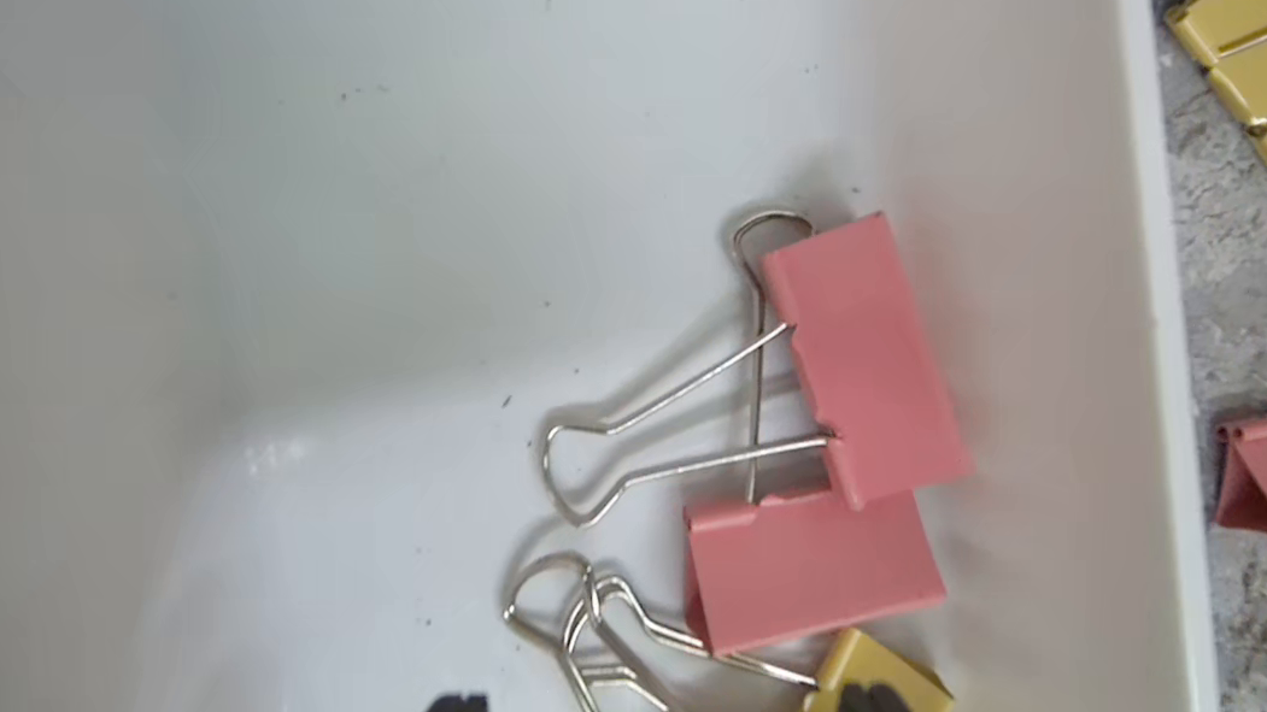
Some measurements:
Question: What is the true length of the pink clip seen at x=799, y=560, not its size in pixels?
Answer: 4.9 cm

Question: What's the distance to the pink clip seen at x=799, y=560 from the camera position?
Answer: 15.8 cm

